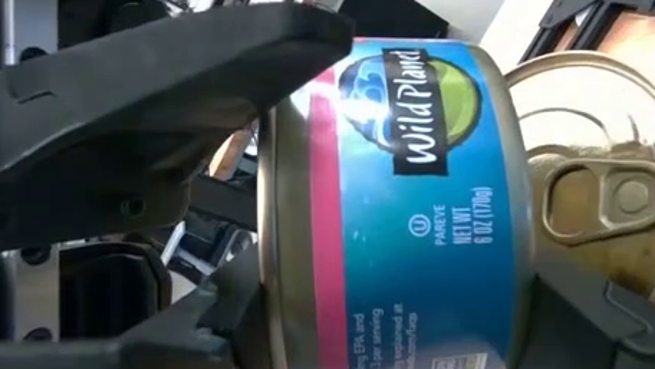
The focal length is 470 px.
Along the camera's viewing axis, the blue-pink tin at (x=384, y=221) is 7cm out.
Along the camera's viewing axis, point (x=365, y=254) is 7cm out.
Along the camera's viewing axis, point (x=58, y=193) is 8cm out.
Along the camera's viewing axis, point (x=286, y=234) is 8cm out.
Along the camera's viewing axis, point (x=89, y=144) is 8cm out.
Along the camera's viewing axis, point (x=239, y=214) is 51cm out.
